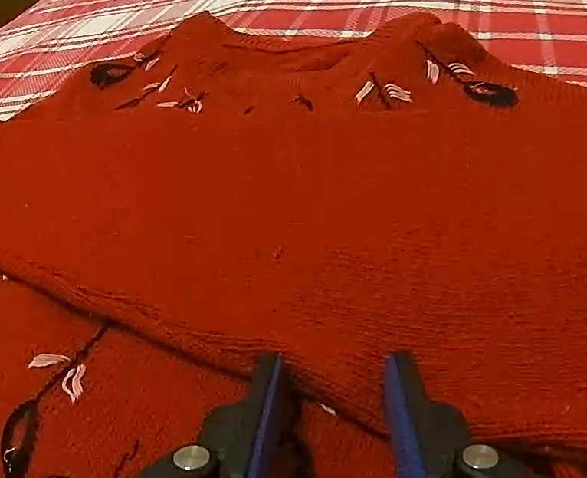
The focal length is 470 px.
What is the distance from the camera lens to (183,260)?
0.496 feet

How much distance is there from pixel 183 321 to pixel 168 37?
214 mm

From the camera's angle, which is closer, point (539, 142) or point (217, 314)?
point (217, 314)

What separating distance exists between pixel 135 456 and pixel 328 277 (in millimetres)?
74

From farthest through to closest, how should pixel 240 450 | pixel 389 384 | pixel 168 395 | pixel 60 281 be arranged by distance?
pixel 60 281 → pixel 168 395 → pixel 389 384 → pixel 240 450

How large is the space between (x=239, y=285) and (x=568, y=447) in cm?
10.0

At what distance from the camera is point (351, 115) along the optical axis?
0.189m

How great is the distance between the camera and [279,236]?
150mm

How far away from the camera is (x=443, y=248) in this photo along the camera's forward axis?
0.437 feet

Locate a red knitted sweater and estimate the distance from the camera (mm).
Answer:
(325, 208), 155 mm

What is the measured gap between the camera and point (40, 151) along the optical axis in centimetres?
22.3

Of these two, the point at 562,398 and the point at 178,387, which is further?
the point at 178,387

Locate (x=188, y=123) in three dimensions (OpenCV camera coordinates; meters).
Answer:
(-0.048, -0.053, 0.207)

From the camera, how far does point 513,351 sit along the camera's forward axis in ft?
0.351

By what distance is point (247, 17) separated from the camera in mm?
316

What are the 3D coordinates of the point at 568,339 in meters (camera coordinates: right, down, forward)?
(0.070, 0.026, 0.104)

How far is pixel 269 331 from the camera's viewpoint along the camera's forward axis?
0.127 meters

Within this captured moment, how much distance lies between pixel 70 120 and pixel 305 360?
0.699 ft
